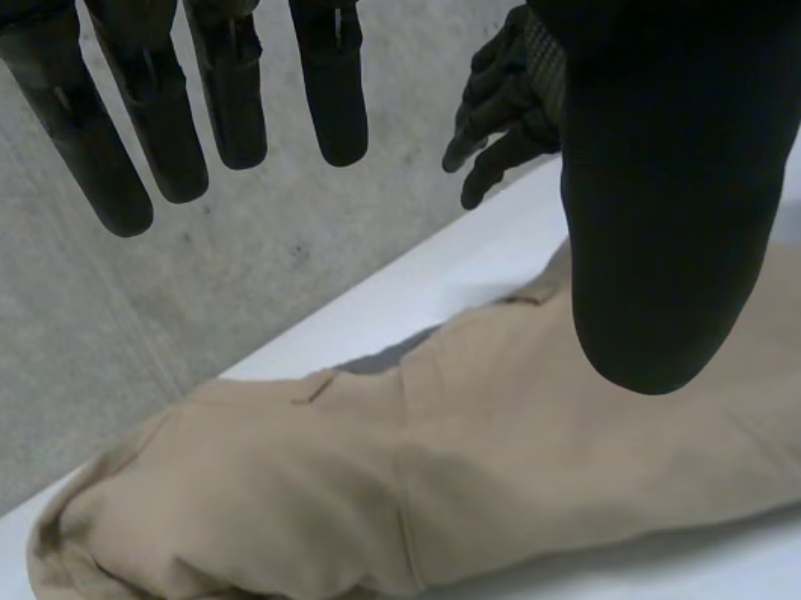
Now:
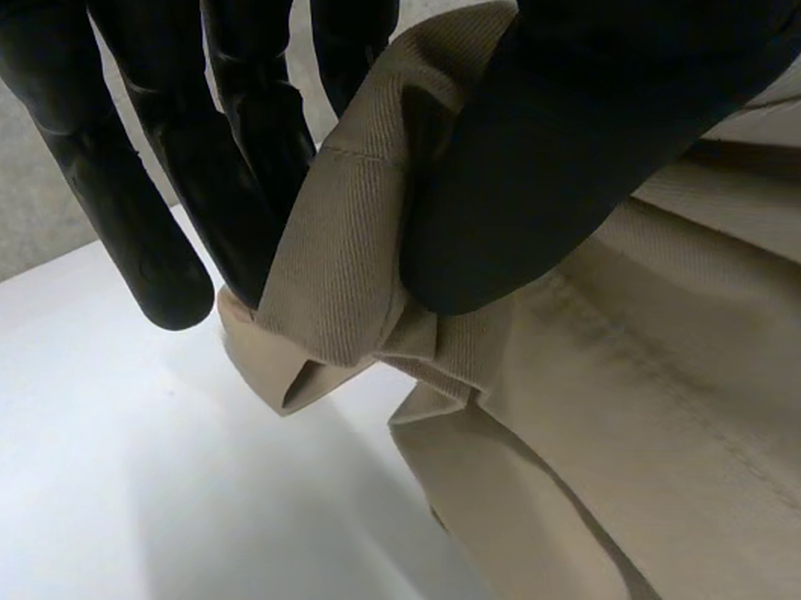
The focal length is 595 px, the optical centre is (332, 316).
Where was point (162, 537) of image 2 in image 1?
out of view
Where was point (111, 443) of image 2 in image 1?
out of view
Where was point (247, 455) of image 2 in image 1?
out of view
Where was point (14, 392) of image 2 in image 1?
out of view
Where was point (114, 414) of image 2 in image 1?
out of view
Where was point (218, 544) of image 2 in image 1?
out of view
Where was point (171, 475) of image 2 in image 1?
out of view
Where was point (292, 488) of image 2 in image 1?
out of view
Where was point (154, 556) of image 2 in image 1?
out of view
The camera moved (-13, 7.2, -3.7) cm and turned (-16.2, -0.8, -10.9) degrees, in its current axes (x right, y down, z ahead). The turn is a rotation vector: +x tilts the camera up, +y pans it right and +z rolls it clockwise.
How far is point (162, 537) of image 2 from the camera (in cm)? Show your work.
Match in image 1: out of view, so can't triangulate
Depth: about 28.0 cm
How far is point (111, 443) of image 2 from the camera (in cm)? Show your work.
Match in image 1: out of view, so can't triangulate
Depth: about 34.1 cm
